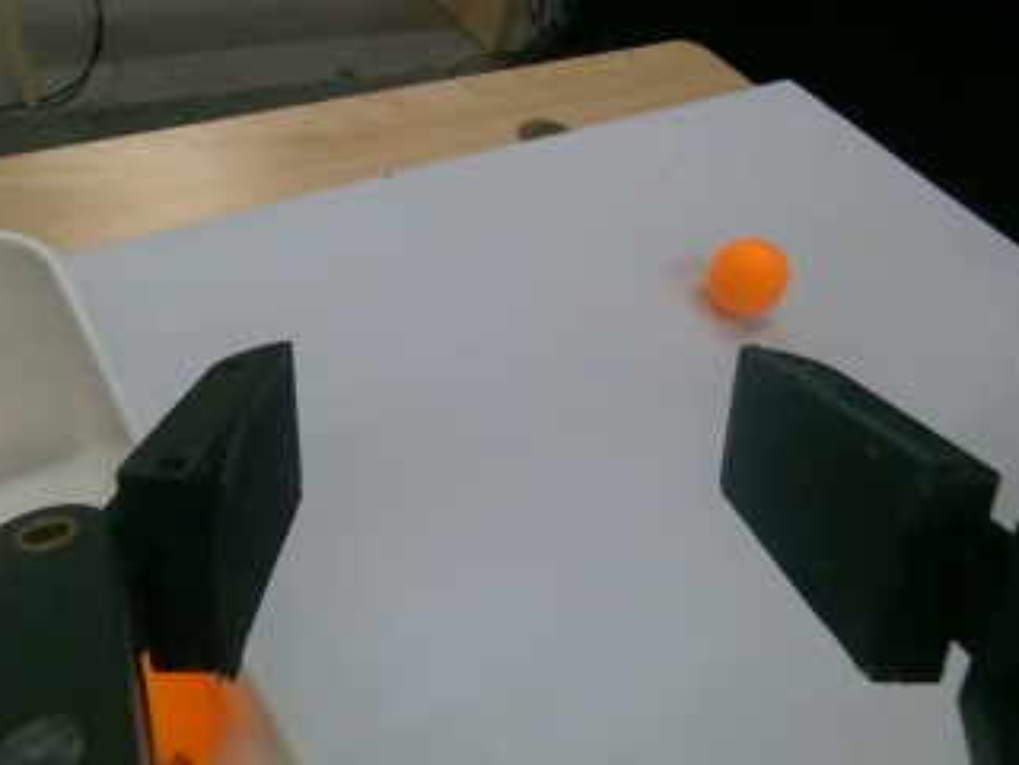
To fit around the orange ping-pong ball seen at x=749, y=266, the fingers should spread 3.9 centimeters.
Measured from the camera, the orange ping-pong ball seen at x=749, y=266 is 35.4 centimeters away.
